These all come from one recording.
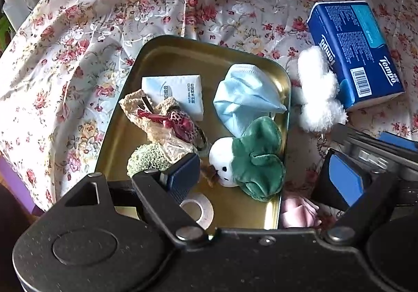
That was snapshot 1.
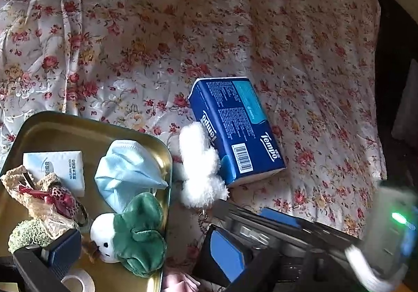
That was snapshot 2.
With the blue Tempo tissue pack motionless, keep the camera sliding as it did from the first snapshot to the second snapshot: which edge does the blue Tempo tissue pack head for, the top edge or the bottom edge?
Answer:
the bottom edge
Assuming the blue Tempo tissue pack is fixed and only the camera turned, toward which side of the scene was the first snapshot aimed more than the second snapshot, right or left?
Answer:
left
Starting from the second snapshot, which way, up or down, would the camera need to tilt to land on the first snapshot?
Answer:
down
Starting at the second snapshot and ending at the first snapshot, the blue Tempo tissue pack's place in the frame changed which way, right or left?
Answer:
right
